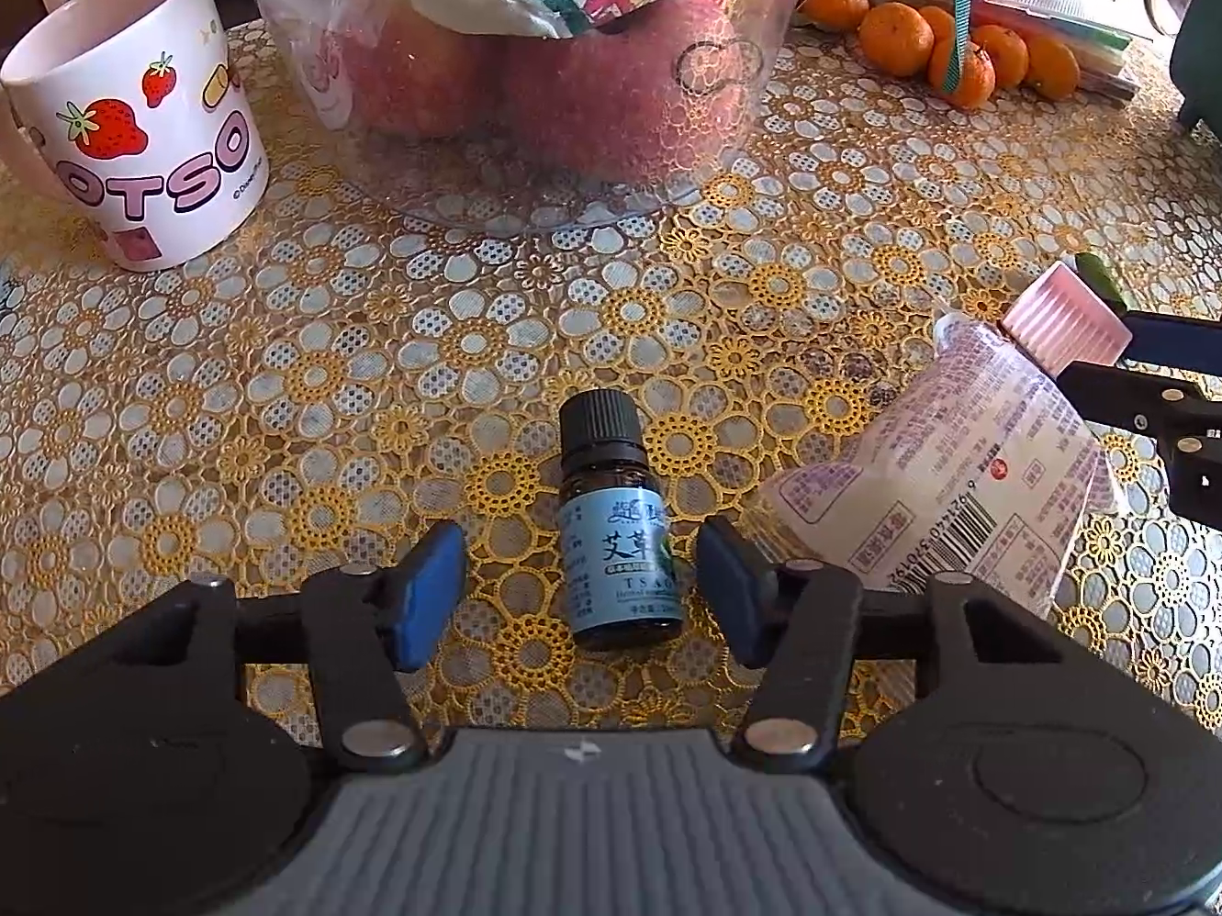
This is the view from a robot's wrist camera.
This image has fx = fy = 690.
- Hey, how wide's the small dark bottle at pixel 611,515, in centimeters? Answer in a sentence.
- That'd be about 2.4 cm.
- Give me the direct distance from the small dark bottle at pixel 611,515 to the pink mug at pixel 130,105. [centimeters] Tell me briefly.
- About 18.6 cm.
